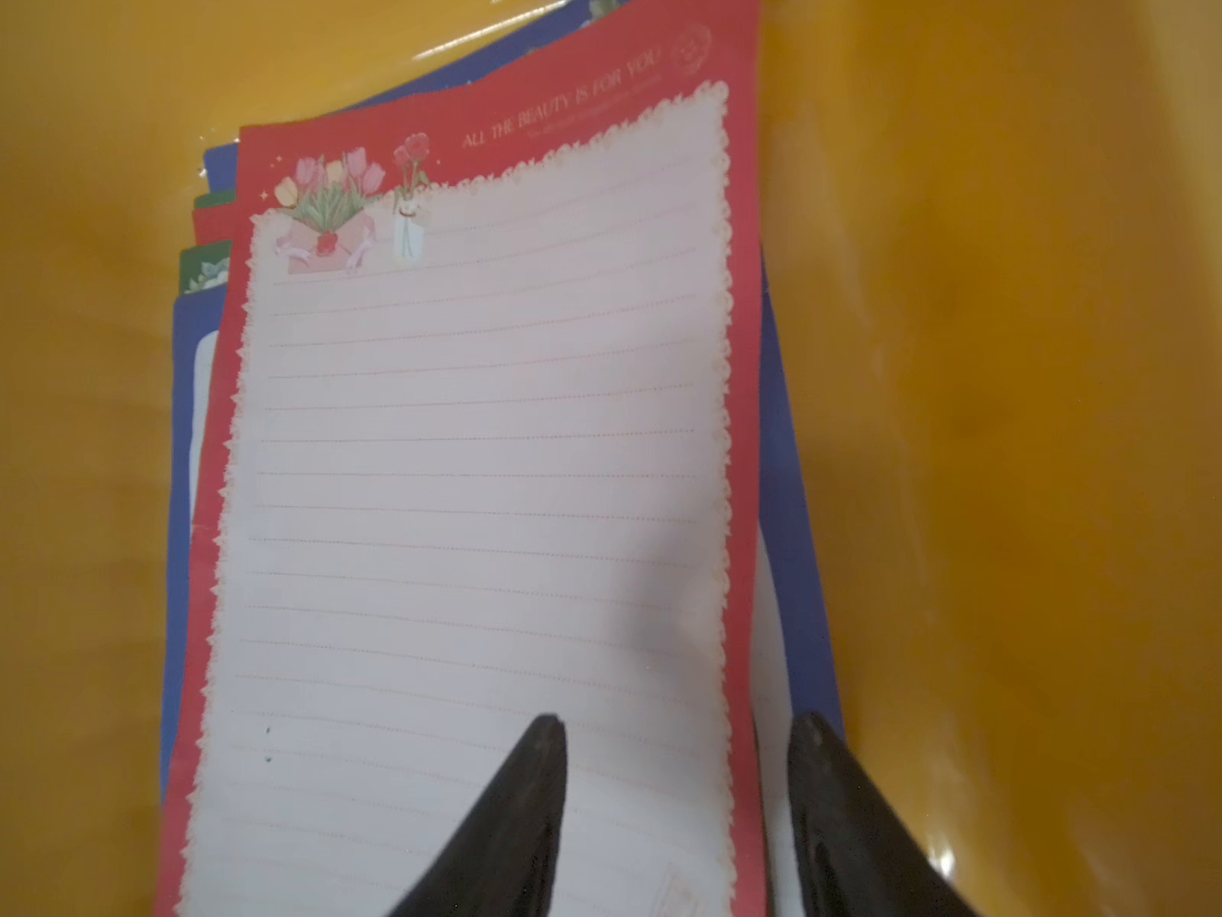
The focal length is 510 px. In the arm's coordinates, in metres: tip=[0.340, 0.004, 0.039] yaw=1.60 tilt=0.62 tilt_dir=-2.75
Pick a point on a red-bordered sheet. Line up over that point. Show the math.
Red-bordered sheet: pixel (483, 476)
Where the gripper would land: (687, 711)
Error right in the picture ~ -0.052 m
Error up in the picture ~ 0.050 m
Picture right, in the arm's axes = (cos(yaw), sin(yaw)) = (cos(1.60), sin(1.60)) = (-0.029, 1.000)
Picture up, in the arm's axes = (-sin(yaw), cos(yaw)) = (-1.000, -0.029)
Move = error right * picture right + error up * picture up = -0.052 * (-0.029, 1.000) + 0.050 * (-1.000, -0.029) = (-0.048, -0.053) m
Target = tip + move = (0.340, 0.004) + (-0.048, -0.053) = (0.292, -0.049) m
Distance to move = sqrt((-0.048)**2 + (-0.053)**2) = 0.072 m
Lined up before the move (within 0.02 m)? 0.072 >= 0.02, so no
